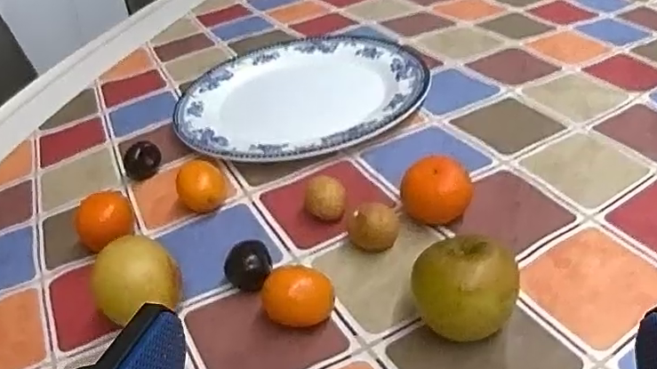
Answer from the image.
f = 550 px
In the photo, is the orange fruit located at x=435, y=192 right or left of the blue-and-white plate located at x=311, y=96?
Right
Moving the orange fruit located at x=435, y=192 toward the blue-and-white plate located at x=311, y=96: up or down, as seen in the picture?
Up
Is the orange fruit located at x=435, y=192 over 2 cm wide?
Yes
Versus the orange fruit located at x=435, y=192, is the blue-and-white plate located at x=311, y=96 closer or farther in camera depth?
Farther
